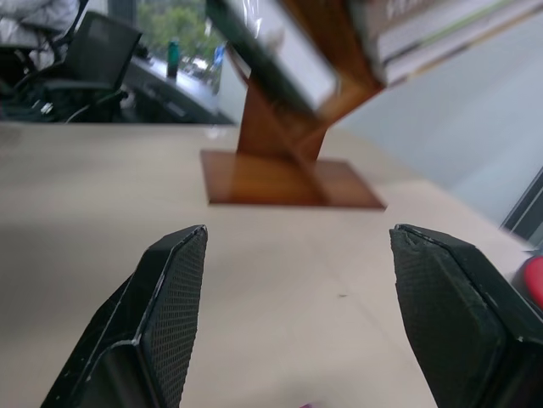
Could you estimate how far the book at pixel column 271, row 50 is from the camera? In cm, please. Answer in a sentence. The z-distance from the camera to the book at pixel column 271, row 50 is 32.8 cm.
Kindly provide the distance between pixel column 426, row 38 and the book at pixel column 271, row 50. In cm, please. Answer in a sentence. The estimated distance from the book at pixel column 271, row 50 to pixel column 426, row 38 is 15.3 cm.
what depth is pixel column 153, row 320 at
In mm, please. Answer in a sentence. From the viewpoint of this photo, pixel column 153, row 320 is 62 mm away.
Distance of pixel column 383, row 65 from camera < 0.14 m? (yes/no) no
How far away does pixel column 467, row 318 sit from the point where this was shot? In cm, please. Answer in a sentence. From the viewpoint of this photo, pixel column 467, row 318 is 6.3 cm away.
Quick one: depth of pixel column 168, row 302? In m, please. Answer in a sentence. The distance between the lens and pixel column 168, row 302 is 0.069 m.
